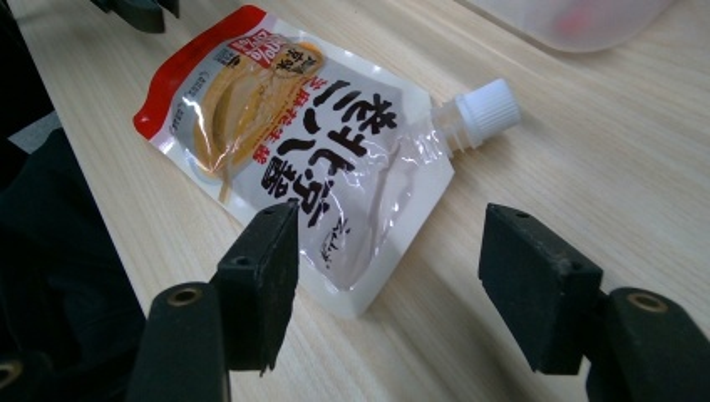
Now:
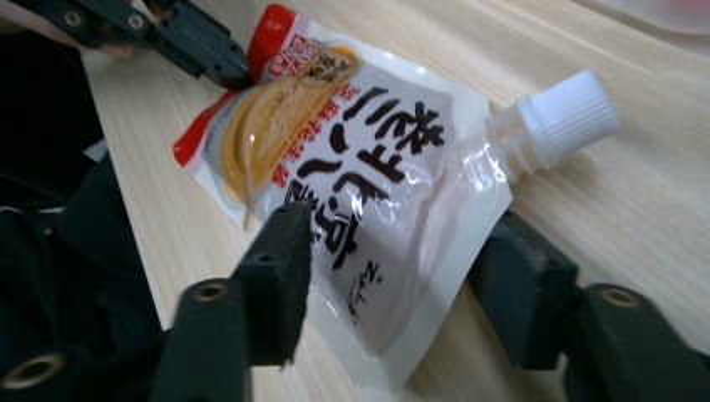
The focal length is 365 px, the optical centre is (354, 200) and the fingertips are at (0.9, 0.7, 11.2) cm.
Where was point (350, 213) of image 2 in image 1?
[323, 181]
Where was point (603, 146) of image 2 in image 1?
[512, 130]
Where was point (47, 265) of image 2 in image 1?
out of view
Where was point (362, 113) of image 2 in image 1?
[330, 100]
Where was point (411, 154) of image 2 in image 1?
[371, 134]
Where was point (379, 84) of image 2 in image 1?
[342, 78]
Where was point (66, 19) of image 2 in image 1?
out of view
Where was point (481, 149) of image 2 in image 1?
[429, 132]
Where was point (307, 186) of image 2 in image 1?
[286, 161]
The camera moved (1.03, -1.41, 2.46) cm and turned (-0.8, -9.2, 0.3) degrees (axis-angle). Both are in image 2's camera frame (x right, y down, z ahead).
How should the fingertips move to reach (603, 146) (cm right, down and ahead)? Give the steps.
In image 1: (512, 130)
Lens distortion: small
Without the rotation = (512, 130) rotated by (0.8, 9.2, -0.3) degrees = (588, 117)
Disparity in y = 117 - 146 = -29 px
Pixels from centre = 117 - 200 = -83 px
Depth = (focal length · move down - pixels from centre · move ahead) / disparity = (365 · (-1.41) - (-83) · 2.46) / (-29) = (-514.65 - (-204.18)) / (-29) = -310.47 / (-29) = 10.7 cm
Right of the camera = (x - centre x) · depth / focal length = (603 - 354) · 10.7 / 365 = 7.3 cm
Down from the camera = (y - centre y) · depth / focal length = (146 - 200) · 10.7 / 365 = -1.6 cm
From the fingertips = (right, down, depth) - fingertips = (7.3, -1.6, 10.7) - (0.9, 0.7, 11.2) = (6.4, -2.3, -0.5) cm
Is that point where the fingertips would close? no
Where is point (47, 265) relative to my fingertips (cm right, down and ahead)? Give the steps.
In image 1: out of view, so can't triangulate
Depth ≈ 24.2 cm
Right of the camera ≈ -20.6 cm
Down from the camera ≈ 4.3 cm
From the fingertips = (right, down, depth) - fingertips = (-20.6, 4.3, 24.2) - (0.9, 0.7, 11.2) = (-21.5, 3.6, 13.0) cm
Is that point where the fingertips would close? no
